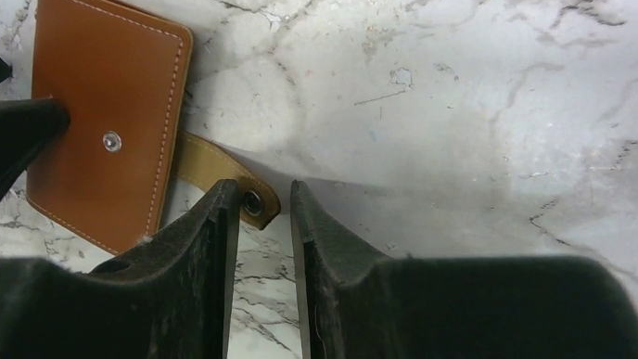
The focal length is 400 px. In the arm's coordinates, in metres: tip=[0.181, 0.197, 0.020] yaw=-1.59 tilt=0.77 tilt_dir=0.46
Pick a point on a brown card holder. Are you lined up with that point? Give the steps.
Brown card holder: at (112, 52)
Spot straight below the gripper: (269, 185)
Offset right in the picture ~ -0.059 m
Offset up in the picture ~ 0.050 m
Picture right, in the arm's axes = (cos(yaw), sin(yaw)) = (cos(-1.59), sin(-1.59)) = (-0.019, -1.000)
Picture up, in the arm's axes = (-sin(yaw), cos(yaw)) = (1.000, -0.019)
Move = offset right * picture right + offset up * picture up = -0.059 * (-0.019, -1.000) + 0.050 * (1.000, -0.019) = (0.051, 0.058) m
Target = tip + move = (0.181, 0.197) + (0.051, 0.058) = (0.232, 0.255) m
Length of the move = sqrt(0.051**2 + 0.058**2) = 0.077 m
Lined up (within 0.02 m)? 0.077 >= 0.02, so no
